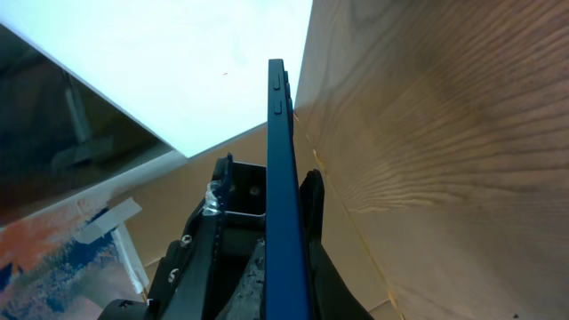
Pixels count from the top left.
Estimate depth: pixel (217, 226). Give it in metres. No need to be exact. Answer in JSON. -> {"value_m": 0.12}
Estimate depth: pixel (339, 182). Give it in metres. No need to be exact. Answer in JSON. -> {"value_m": 0.77}
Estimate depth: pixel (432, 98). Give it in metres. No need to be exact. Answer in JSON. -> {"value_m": 0.30}
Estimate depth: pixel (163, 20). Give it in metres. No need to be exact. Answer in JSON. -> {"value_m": 0.36}
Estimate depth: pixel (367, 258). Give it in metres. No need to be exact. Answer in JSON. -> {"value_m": 0.81}
